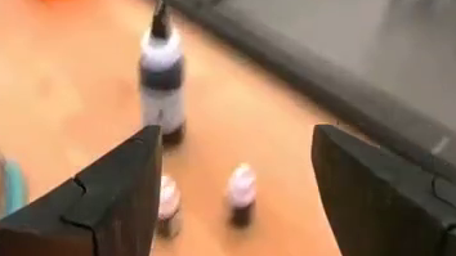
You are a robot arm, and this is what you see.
If the picture were flipped upside down, would the white cap seen at <241, 182> be above the black food-colour bottle seen at <161, 50>?
yes
After applying np.flipud to the image, which would appear lower, the black food-colour bottle seen at <161, 50> or the white cap seen at <241, 182>?
the black food-colour bottle
